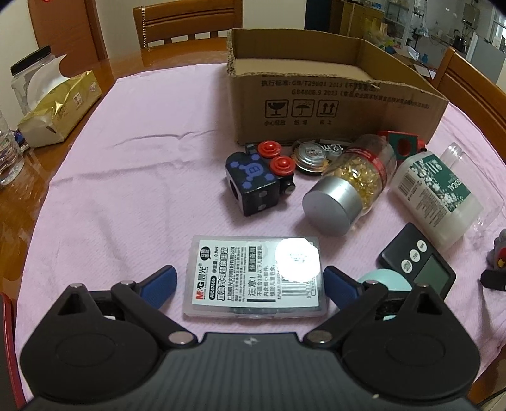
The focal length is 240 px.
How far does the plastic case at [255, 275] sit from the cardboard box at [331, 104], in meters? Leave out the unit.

0.161

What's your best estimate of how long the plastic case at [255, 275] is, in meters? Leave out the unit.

0.085

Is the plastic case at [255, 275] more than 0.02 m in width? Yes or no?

yes

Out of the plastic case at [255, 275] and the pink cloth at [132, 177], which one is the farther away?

pink cloth

